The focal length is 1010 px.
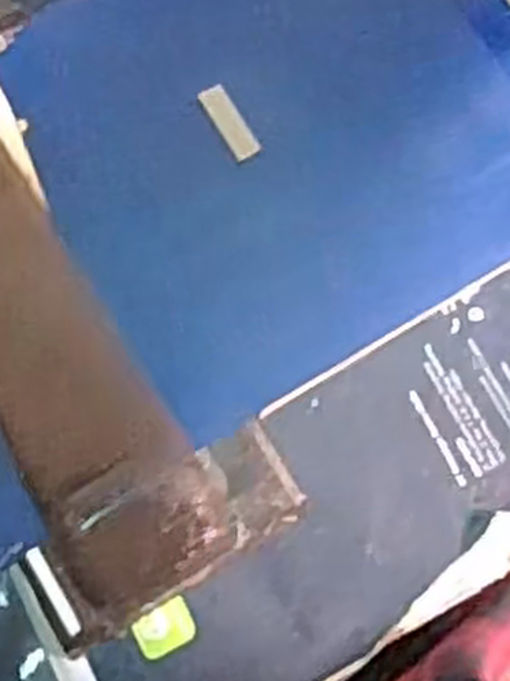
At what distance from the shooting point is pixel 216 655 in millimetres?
444

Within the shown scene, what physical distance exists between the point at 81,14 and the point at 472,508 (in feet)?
0.951

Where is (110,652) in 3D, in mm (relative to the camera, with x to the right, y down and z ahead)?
(-62, 130, 440)

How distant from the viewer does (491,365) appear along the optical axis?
0.477 metres

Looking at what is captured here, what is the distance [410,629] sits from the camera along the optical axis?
1.484 ft

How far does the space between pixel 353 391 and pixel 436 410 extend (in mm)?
39

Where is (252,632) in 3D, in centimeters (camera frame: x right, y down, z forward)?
(-0.2, 12.2, 44.5)

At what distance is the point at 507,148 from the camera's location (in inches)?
18.40

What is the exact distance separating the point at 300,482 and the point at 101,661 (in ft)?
0.371

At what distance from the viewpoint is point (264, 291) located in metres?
0.468

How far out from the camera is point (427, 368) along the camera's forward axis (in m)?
0.474

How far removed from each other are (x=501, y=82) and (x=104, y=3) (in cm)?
19.3

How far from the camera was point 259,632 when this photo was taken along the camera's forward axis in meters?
0.445

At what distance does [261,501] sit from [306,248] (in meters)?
0.119

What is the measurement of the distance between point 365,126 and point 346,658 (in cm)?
23.7

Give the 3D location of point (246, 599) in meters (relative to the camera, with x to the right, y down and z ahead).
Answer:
(-0.004, 0.110, 0.447)

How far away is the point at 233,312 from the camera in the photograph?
1.524 ft

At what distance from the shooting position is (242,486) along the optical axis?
0.431 metres
